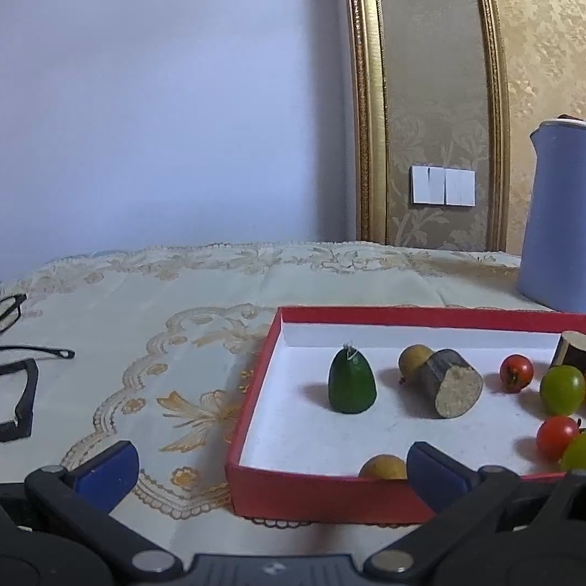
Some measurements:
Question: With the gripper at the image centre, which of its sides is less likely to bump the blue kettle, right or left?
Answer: left

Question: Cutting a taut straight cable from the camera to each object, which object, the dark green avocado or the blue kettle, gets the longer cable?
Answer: the blue kettle

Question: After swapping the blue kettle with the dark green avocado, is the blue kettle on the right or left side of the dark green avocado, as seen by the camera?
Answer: left

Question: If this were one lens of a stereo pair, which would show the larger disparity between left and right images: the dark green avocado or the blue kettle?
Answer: the dark green avocado

